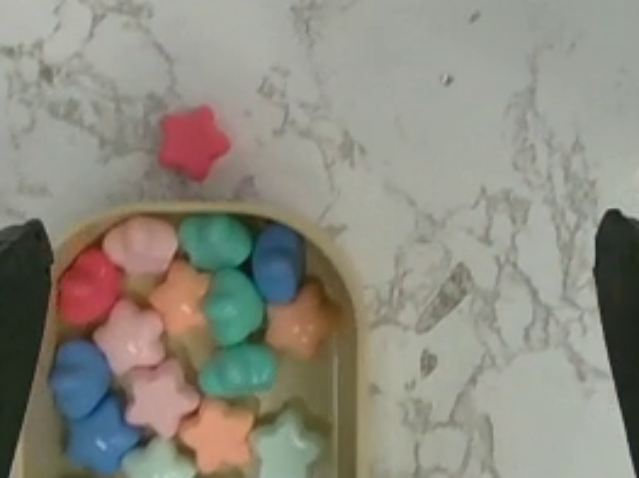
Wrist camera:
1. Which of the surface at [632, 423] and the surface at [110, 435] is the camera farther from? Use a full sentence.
For the surface at [632, 423] versus the surface at [110, 435], the deeper object is the surface at [110, 435].
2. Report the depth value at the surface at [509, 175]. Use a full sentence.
The image puts the surface at [509, 175] at a depth of 312 millimeters.
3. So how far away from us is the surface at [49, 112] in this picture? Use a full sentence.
Measured from the camera, the surface at [49, 112] is 322 millimeters away.
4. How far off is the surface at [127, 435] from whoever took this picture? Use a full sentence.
The distance between the lens and the surface at [127, 435] is 310 millimeters.
